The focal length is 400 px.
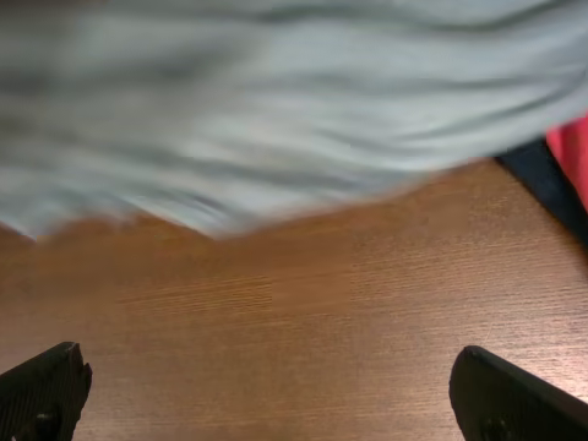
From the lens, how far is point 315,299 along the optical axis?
0.299 m

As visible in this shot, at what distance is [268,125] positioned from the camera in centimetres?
29.7

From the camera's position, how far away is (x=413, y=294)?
11.54 inches

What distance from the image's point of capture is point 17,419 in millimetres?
68

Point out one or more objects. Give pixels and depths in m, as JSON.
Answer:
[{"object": "grey-blue shirt", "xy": [246, 110], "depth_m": 0.299}]

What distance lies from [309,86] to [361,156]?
0.212 feet

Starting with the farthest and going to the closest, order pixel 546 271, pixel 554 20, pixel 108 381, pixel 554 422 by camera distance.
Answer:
pixel 108 381 → pixel 546 271 → pixel 554 20 → pixel 554 422

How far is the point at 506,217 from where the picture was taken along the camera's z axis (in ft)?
0.938

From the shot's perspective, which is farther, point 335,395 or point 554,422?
point 335,395

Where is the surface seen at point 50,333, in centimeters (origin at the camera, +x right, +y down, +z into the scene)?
(-20.4, 9.5, 31.9)

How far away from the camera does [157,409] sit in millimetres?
313

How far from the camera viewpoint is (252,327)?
0.304 metres

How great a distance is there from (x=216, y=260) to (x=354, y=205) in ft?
0.370

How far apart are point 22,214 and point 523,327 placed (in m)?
0.398

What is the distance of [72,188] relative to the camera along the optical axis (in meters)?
0.313

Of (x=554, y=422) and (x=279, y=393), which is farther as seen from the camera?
(x=279, y=393)

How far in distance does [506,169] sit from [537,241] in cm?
5.4

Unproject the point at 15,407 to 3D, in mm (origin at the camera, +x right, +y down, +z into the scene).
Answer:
(-49, 33, 67)
